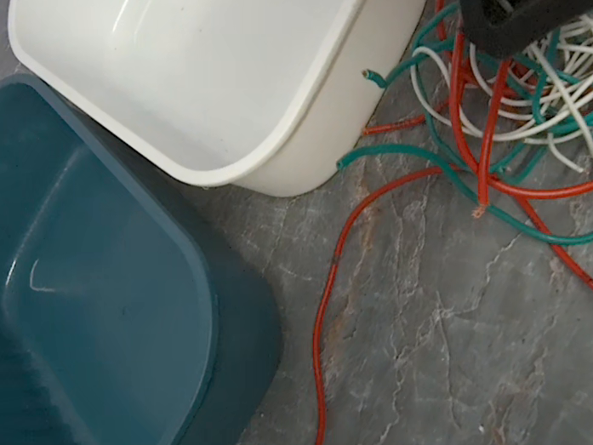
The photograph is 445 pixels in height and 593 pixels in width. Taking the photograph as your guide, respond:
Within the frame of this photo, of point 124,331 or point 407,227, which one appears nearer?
point 407,227

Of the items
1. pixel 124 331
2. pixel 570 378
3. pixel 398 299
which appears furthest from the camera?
pixel 124 331

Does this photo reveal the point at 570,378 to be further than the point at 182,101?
No

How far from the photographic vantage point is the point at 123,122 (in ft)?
0.974

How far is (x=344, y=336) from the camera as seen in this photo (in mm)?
269

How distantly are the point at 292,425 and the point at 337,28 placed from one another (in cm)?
17.0

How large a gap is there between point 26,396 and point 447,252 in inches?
10.43

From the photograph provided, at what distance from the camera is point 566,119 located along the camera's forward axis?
220mm

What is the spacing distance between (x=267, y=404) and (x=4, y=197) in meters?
0.226

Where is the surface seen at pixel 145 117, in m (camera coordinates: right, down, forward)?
(-0.082, -0.056, 0.350)

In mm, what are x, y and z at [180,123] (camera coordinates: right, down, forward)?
(-64, -54, 358)

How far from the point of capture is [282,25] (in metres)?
0.333

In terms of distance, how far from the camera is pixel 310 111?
0.789ft

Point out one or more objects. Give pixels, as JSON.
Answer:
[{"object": "cables", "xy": [577, 88]}]

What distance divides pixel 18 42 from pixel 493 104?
278 millimetres

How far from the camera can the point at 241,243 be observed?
1.049 feet

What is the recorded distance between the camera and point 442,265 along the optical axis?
0.248m

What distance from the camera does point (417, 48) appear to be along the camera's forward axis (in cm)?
27.6
